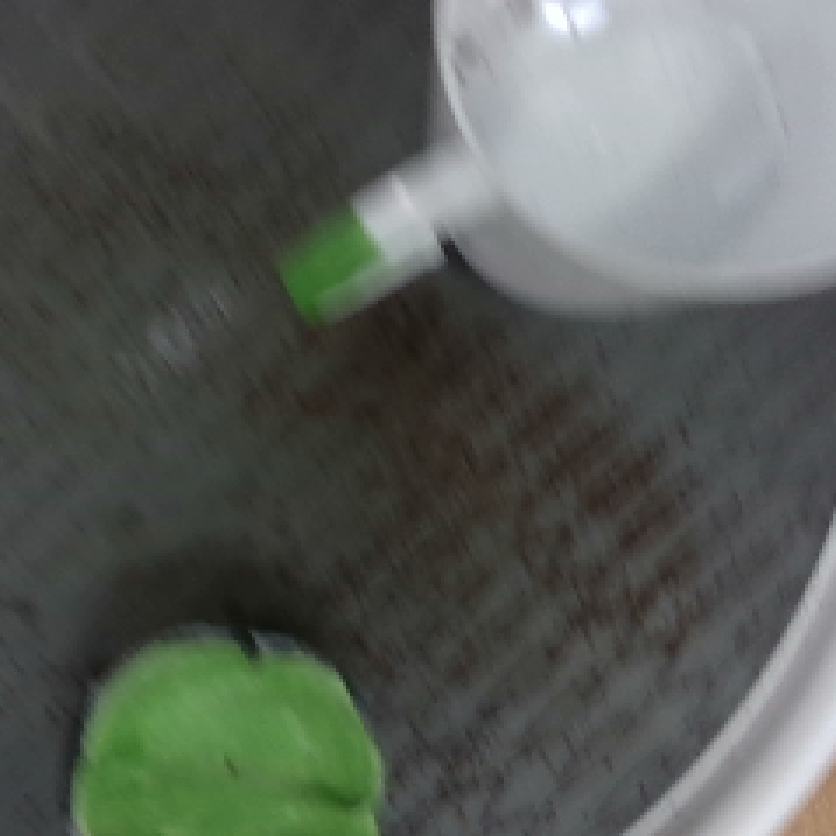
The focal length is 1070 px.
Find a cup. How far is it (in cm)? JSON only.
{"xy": [613, 138], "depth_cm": 20.3}
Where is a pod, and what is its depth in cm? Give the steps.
Pixel: (229, 750)
Edges: (85, 734), (369, 734)
Size in pixels = 369 - 85 = 284 px
True size ~ 4.5 cm
Depth = focal length * true size / size in pixels = 1070 * 4.5 / 284 = 17.0 cm
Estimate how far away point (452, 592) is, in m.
0.213
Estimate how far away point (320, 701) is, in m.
0.173
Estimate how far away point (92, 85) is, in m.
0.218
